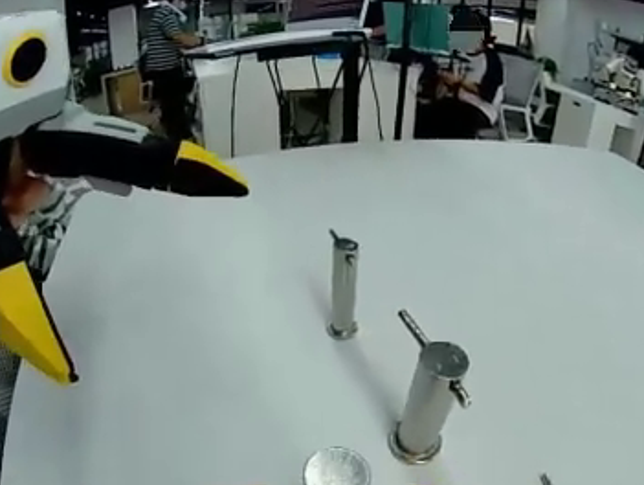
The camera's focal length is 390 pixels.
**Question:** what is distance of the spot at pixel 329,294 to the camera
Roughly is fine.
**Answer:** 269 millimeters

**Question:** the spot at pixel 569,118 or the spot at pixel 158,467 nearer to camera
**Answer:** the spot at pixel 158,467

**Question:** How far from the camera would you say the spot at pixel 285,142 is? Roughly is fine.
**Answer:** 2151 millimeters

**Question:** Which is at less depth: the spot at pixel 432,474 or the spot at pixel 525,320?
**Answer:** the spot at pixel 432,474

